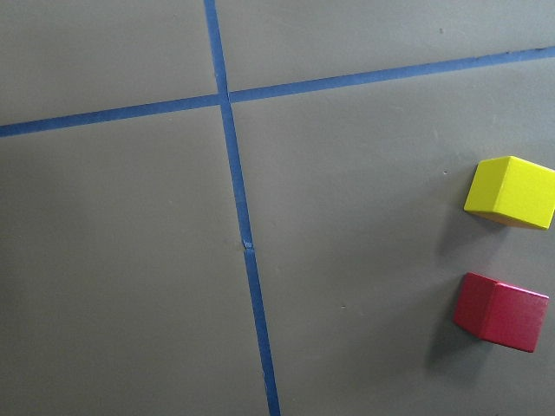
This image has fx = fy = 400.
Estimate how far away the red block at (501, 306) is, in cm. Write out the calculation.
Actual span: about 4.9 cm
Edges: (491, 341), (508, 283)
Span in the image = sqrt((508 - 491)^2 + (341 - 283)^2) = 60 px
Depth = focal length * actual span / span in the image = 400 * 4.9 / 60 = 32.7 cm
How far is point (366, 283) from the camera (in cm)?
36.8
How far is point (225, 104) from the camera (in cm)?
35.8
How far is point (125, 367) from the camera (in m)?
0.36
